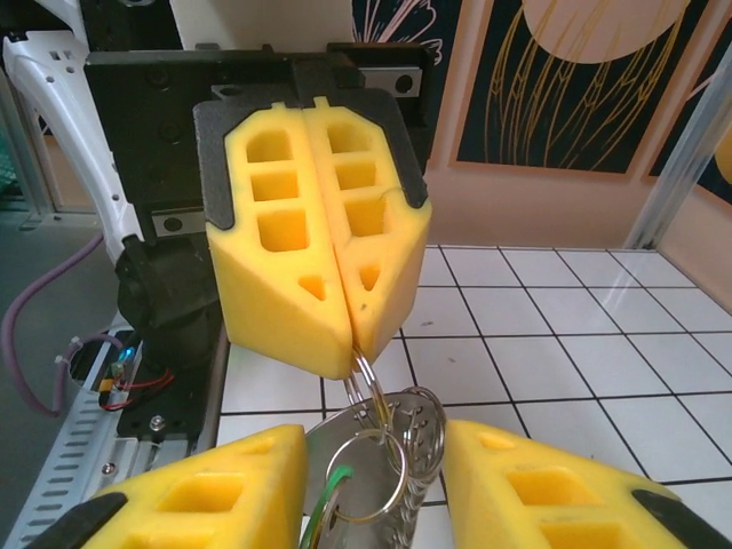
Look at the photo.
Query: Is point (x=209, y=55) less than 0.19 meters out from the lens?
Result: Yes
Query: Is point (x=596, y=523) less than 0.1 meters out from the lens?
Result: Yes
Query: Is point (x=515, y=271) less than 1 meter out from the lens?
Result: Yes
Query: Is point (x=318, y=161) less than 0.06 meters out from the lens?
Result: No
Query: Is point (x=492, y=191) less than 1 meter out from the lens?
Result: Yes
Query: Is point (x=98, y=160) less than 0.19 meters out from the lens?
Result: No
